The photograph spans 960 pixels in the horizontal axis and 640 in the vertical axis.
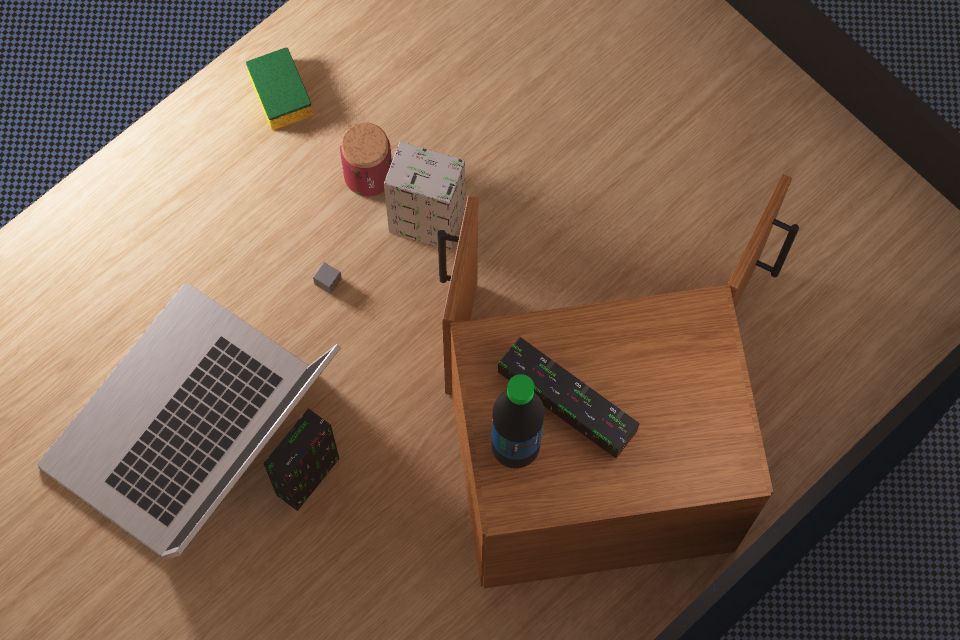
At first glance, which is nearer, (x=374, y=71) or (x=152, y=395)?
(x=152, y=395)

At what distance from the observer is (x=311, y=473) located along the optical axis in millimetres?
2420

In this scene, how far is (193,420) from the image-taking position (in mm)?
2513

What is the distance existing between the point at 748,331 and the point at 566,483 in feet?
1.72

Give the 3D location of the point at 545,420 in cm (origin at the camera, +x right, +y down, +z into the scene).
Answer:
(8.1, 12.4, 220.4)

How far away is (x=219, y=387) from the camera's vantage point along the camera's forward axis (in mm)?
2530

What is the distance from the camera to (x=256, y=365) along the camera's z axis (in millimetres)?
2542

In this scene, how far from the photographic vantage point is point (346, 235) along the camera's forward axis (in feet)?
8.61

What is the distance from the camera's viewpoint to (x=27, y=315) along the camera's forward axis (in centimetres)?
257.9

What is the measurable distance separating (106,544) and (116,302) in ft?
1.17

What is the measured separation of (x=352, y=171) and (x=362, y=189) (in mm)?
55

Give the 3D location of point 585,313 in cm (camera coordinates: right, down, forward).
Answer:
(13.3, -0.8, 225.2)

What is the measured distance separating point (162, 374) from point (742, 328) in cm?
83.5

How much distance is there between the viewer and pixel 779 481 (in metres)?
2.50

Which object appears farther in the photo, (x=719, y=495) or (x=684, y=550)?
(x=684, y=550)

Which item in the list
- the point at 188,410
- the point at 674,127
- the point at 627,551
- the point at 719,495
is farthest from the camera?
the point at 674,127

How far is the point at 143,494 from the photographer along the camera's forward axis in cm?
247.7
